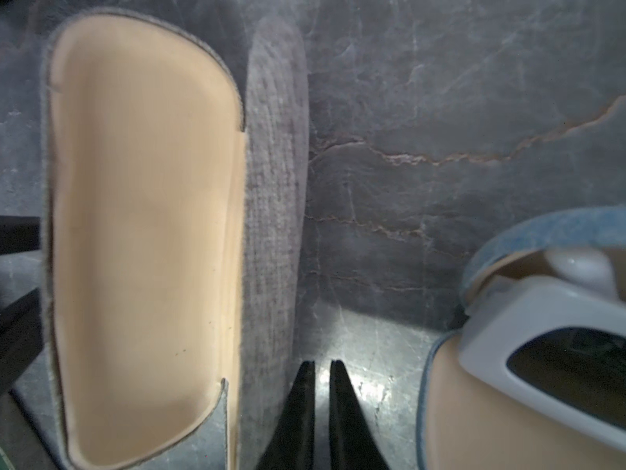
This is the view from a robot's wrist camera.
Prompt: depth check: the surface at [361, 327] vs the surface at [548, 98], which is farther
Response: the surface at [361, 327]

Prompt: What's the depth to the surface at [459, 52]? Roughly is fine.
Response: 9 centimeters

Prompt: How far are the surface at [366, 54] and the surface at [459, 52] from each other? Roughly is fine.
Response: 3 centimeters

Prompt: Calculate the distance from the surface at [198, 174] to the surface at [458, 22]. Roughly is fine.
Response: 10 centimeters

Prompt: Give me the range from the camera to the surface at [20, 305]. Roughly is fine.
Response: 10 centimeters

Prompt: Estimate how far from the lens the surface at [366, 54] is. Roughly is fine.
Response: 10 centimeters

